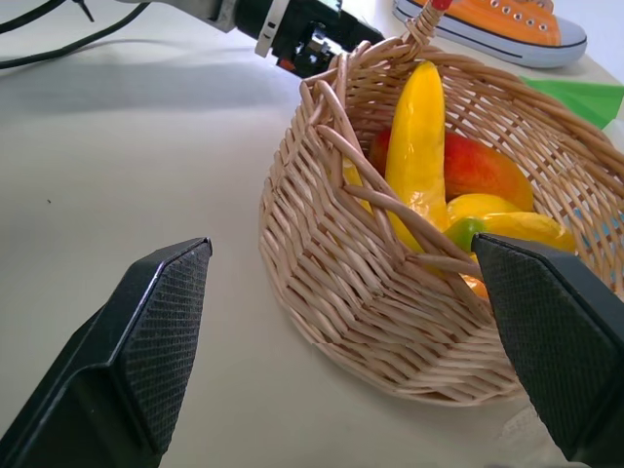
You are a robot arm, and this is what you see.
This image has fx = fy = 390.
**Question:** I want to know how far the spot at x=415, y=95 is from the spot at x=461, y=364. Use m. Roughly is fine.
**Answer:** I get 0.16 metres.

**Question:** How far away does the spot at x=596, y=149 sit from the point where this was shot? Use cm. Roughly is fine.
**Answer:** 22 centimetres.

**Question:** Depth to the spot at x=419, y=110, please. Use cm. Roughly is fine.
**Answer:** 23 centimetres.

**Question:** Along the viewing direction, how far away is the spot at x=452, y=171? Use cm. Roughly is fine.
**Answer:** I'd say 25 centimetres.

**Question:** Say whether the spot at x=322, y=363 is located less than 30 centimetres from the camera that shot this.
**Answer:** Yes.

